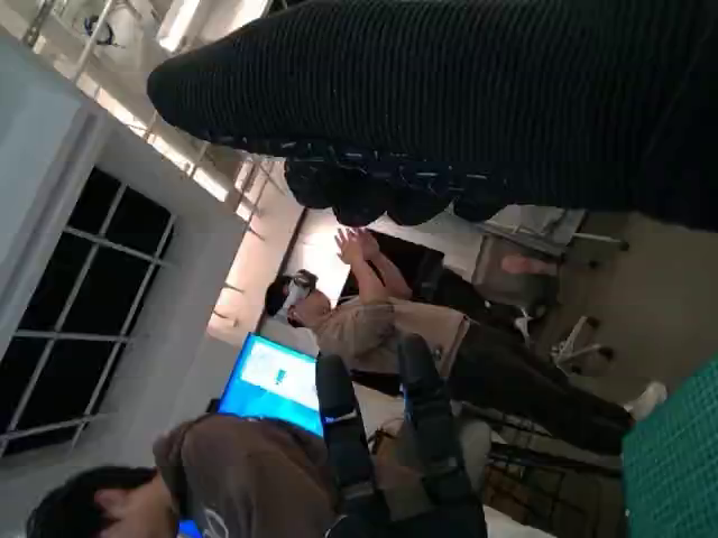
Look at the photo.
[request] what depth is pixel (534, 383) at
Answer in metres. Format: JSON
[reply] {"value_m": 1.624}
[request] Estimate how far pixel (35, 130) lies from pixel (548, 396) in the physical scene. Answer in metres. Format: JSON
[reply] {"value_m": 2.197}
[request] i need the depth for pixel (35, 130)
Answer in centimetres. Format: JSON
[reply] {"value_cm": 176.4}
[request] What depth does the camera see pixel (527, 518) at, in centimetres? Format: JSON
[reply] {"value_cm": 230.4}
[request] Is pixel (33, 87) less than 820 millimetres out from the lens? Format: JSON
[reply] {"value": false}
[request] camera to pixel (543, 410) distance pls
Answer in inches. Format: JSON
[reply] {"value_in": 63.6}
